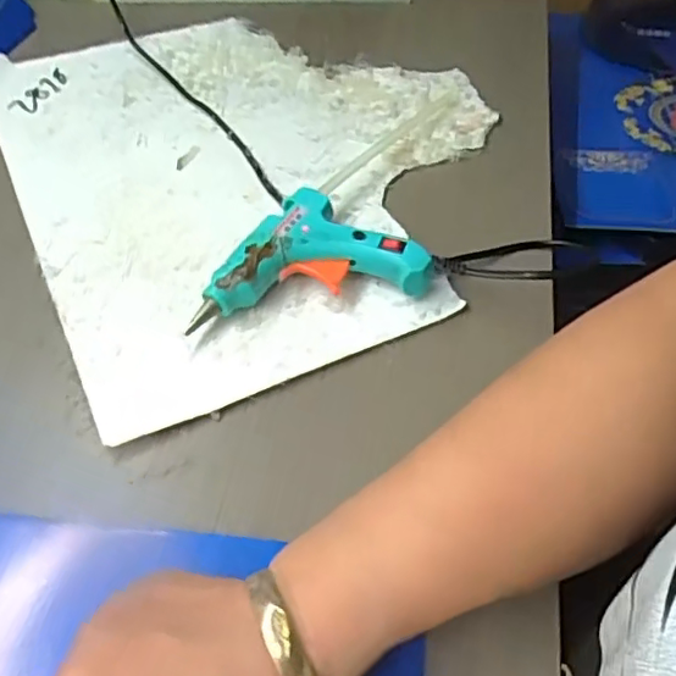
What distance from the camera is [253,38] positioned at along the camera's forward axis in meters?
0.60

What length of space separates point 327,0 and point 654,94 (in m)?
0.32

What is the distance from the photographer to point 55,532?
0.32 metres

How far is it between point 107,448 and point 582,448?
0.23m

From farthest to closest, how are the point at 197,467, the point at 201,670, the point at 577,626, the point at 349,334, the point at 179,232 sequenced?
the point at 179,232 → the point at 349,334 → the point at 197,467 → the point at 577,626 → the point at 201,670

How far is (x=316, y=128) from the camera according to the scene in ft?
1.74

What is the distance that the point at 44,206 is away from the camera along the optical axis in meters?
0.47

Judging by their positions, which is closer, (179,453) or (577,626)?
(577,626)

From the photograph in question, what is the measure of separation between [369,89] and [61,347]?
315 mm

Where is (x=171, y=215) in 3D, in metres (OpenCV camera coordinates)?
(-0.111, -0.082, 0.466)

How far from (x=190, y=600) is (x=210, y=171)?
325 millimetres

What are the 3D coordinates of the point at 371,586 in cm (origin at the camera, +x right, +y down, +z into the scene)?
(1.2, 8.6, 24.2)

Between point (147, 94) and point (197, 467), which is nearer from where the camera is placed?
point (197, 467)

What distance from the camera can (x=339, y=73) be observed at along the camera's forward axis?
1.867 feet

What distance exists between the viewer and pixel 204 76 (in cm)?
57.1

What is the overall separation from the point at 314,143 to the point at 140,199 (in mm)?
133

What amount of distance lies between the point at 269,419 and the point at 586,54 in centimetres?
51.3

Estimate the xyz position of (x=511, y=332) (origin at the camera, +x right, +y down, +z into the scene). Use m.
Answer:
(0.103, -0.003, 0.415)

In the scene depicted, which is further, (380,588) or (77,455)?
(77,455)

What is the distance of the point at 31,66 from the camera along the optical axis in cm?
57.5

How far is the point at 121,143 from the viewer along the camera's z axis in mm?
510

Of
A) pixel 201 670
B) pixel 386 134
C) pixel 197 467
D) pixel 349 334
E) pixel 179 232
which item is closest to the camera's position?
pixel 201 670

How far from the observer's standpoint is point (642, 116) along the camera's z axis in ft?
2.07
